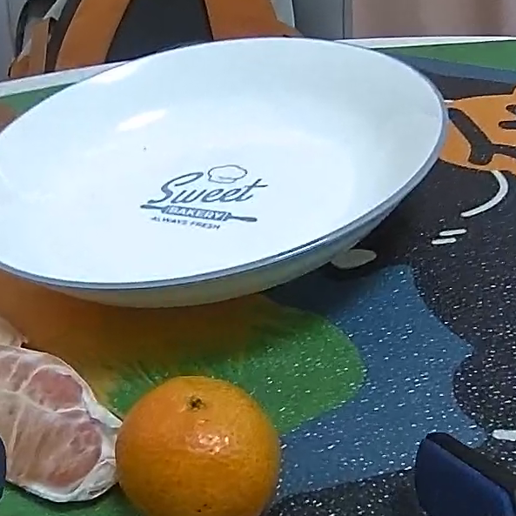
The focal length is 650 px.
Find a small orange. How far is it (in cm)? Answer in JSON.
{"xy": [195, 445], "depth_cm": 14.7}
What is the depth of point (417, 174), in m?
0.20
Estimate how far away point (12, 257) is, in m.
0.23
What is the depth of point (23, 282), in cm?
27.2
